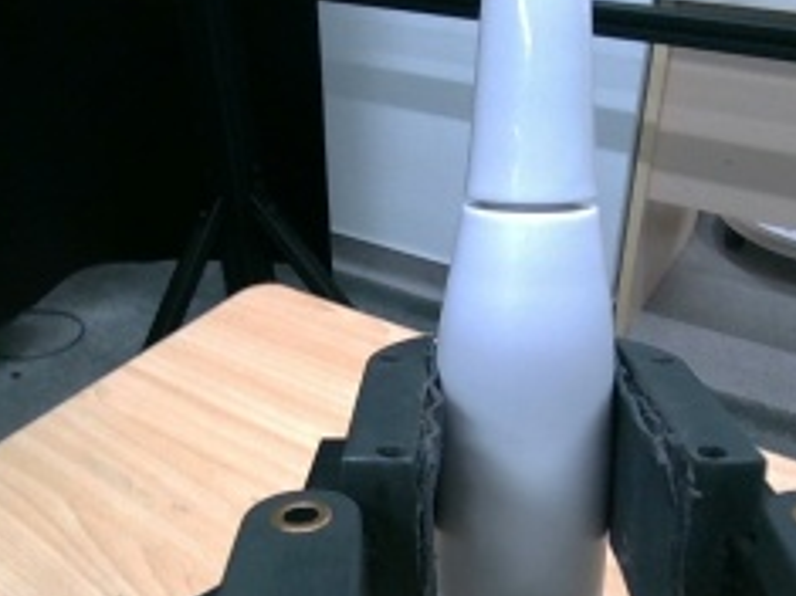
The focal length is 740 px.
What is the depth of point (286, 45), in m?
1.382
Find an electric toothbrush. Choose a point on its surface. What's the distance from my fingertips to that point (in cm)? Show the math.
Where the fingertips would meet: at (514, 394), depth ≈ 11.2 cm
Electric toothbrush: at (523, 438), depth ≈ 9.0 cm
Ahead = object depth - fingertip depth = 9.0 - 11.2 = -2.2 cm
Right of the fingertips ≈ -0.1 cm
Down from the fingertips ≈ 0.4 cm
Straight-line distance = sqrt(ahead^2 + right^2 + down^2) = sqrt((-2.2)^2 + (-0.1)^2 + 0.4^2) = 2.2 cm
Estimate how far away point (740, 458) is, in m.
0.073
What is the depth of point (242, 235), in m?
1.499
